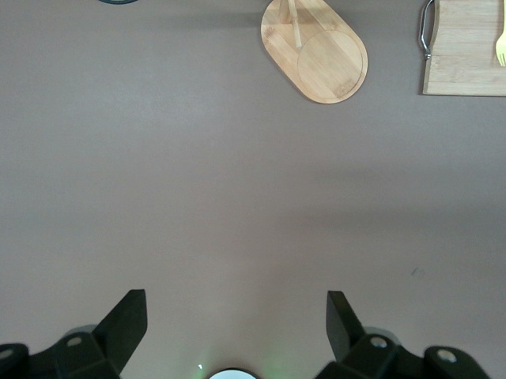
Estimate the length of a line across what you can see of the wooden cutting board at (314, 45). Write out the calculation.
True size ≈ 13.7 cm
Edges: (284, 73), (343, 20)
Size in the image = sqrt((343 - 284)^2 + (73 - 20)^2) = 79 px
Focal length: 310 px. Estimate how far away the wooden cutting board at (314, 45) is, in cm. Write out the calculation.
Depth = focal length * true size / size in the image = 310 * 13.7 / 79 = 53.8 cm
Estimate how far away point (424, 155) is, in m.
0.594
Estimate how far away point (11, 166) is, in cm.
60.8
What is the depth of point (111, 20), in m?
0.555
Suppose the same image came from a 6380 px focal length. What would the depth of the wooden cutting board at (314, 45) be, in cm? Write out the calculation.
Depth = focal length * true size / size in the image = 6380 * 13.7 / 79 = 1106.4 cm
